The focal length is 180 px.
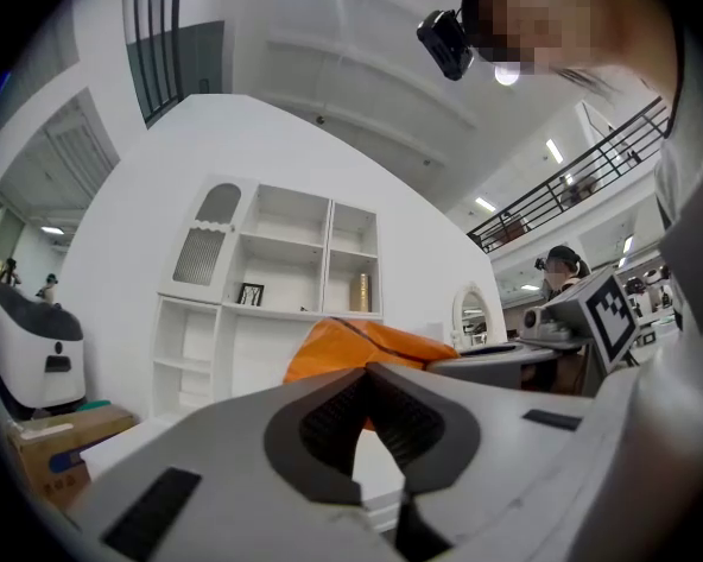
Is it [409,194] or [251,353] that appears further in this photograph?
[409,194]

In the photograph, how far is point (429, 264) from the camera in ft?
4.550

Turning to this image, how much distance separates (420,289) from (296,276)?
878 mm

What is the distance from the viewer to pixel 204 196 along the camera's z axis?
2.251ft

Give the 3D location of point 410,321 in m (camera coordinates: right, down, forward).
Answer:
(0.394, 0.272, 1.152)

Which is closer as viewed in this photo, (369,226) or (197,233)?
(197,233)

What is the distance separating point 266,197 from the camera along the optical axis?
2.844ft

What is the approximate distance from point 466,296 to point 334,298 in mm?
1161

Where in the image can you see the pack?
[350,340]

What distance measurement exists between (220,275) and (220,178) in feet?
1.799

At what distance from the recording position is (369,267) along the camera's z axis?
968mm

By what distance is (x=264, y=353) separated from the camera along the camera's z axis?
0.800 m

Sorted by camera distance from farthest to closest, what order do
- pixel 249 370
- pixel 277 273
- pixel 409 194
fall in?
pixel 409 194 → pixel 277 273 → pixel 249 370

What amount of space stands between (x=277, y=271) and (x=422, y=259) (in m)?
1.071

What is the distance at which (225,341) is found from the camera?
0.654m

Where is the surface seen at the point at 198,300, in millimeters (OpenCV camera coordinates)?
(-584, 73, 566)

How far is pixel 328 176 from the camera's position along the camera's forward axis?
4.253 feet

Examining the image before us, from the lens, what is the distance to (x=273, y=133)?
127.5 cm
